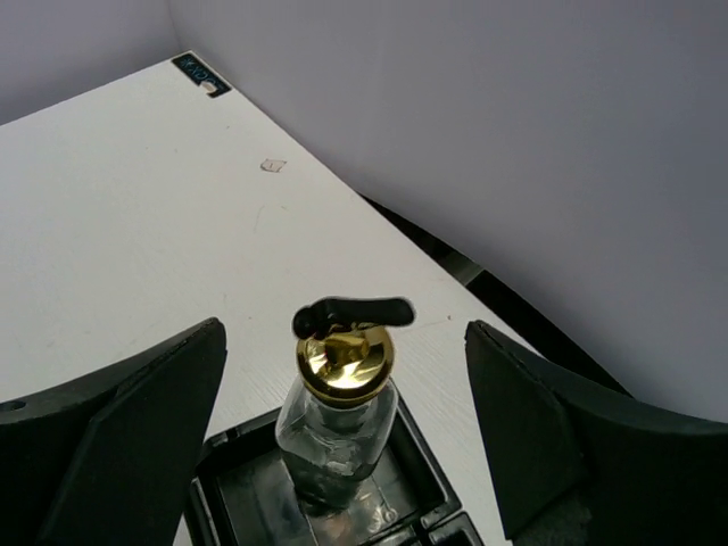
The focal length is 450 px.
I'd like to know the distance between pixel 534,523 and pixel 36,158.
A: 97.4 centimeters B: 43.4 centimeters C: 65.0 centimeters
C

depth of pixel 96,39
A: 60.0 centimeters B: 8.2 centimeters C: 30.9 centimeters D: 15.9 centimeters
A

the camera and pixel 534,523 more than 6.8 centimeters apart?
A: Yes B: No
A

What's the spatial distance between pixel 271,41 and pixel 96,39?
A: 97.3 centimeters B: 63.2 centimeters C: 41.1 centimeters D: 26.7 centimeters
D

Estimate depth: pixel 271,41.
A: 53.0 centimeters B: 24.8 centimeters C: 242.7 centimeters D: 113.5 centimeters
A

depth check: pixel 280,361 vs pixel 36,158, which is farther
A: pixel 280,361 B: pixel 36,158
B

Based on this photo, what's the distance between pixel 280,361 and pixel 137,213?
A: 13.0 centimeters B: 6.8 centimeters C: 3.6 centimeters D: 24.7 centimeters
D

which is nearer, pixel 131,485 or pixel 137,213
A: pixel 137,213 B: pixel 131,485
B

